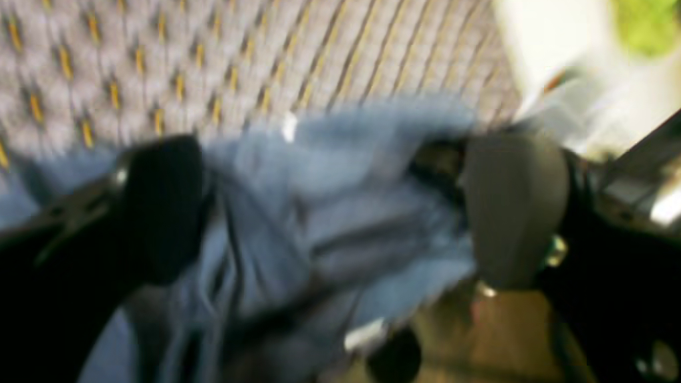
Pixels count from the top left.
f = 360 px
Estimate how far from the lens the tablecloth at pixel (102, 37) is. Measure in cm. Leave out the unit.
20.9
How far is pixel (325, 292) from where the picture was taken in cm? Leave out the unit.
24.7
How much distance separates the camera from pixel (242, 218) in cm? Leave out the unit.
22.7
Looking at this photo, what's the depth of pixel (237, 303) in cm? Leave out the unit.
21.4
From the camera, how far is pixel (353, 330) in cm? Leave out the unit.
25.2
